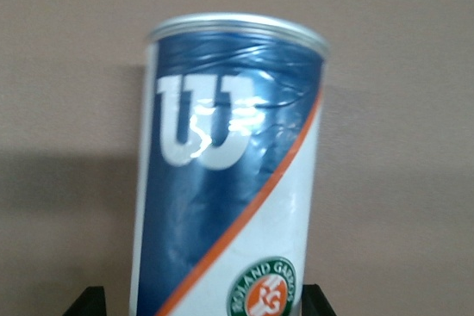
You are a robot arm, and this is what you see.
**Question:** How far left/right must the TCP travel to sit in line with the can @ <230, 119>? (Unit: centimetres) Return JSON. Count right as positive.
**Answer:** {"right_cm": 1.2}

